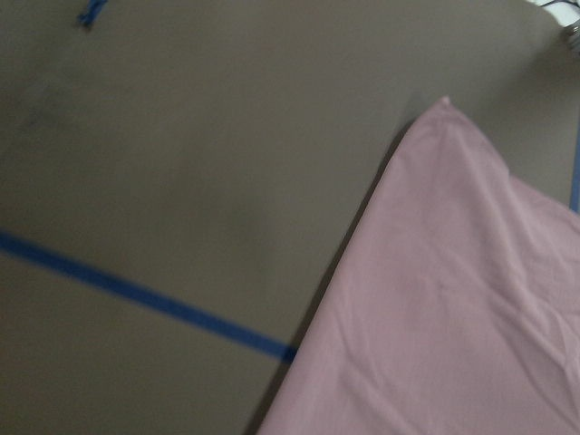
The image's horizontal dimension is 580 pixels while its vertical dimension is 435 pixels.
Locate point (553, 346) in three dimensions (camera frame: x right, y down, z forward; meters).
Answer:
(0.197, 0.095, 0.315)

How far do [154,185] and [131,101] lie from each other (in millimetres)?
58

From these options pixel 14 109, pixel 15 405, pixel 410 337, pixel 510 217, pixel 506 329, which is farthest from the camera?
pixel 510 217

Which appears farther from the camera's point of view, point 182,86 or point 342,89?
point 342,89

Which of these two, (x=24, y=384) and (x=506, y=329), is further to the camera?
(x=506, y=329)

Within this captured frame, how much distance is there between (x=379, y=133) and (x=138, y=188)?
18.0cm

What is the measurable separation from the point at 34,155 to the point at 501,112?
36.0 centimetres

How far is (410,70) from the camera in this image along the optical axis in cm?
35.1

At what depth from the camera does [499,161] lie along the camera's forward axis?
13.88 inches

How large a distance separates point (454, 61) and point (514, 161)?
0.102 meters

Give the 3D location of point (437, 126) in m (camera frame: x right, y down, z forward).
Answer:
(0.119, -0.076, 0.342)

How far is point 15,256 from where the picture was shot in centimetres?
22.4

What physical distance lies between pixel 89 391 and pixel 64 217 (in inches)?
3.76

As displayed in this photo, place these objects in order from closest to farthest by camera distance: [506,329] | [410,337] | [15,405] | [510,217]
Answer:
1. [15,405]
2. [410,337]
3. [506,329]
4. [510,217]

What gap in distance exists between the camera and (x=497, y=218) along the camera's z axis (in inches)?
13.16

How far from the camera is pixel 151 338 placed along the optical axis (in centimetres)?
23.2

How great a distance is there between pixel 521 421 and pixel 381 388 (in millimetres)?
110

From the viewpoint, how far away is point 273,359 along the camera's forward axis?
250 mm

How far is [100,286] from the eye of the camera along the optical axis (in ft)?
0.762

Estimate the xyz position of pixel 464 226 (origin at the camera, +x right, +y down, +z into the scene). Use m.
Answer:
(0.133, 0.005, 0.323)

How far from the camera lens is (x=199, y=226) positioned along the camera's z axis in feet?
0.851

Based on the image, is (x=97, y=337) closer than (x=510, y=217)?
Yes

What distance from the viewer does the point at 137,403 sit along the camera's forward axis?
22.1 centimetres
